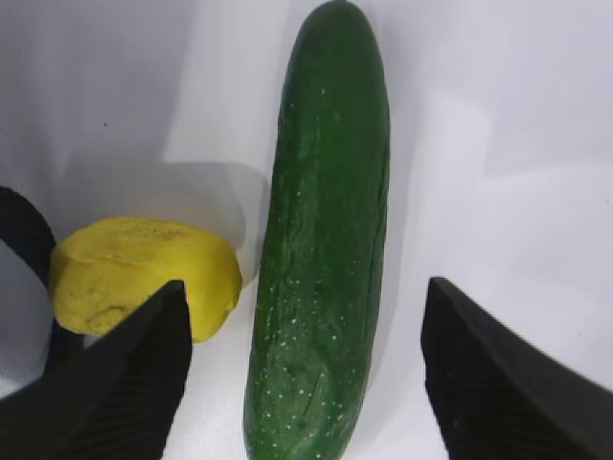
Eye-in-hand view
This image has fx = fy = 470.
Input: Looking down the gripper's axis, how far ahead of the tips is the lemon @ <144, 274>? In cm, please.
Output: Roughly 3.4 centimeters.
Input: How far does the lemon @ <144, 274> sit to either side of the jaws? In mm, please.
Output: Close to 52 millimeters to the left.
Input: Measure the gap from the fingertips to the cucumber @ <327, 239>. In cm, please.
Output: About 3.2 centimeters from the cucumber @ <327, 239>.
